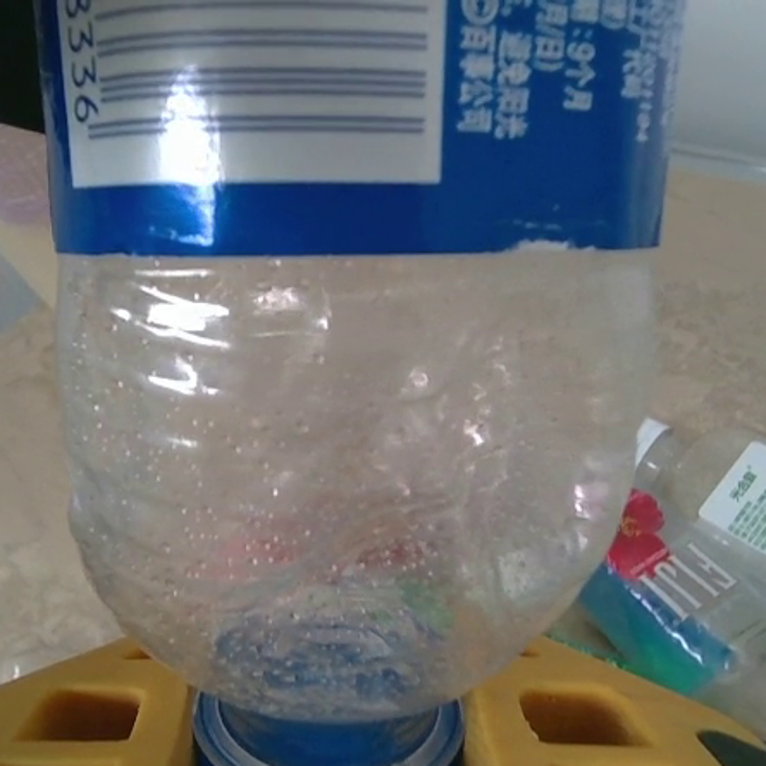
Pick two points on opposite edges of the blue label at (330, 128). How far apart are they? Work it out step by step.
Actual span ≈ 5.9 cm
Edges: (49, 128), (667, 128)
Span in the image = 667 − 49 = 618 px
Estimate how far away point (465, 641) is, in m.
0.06
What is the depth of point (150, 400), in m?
0.06
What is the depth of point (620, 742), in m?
0.07
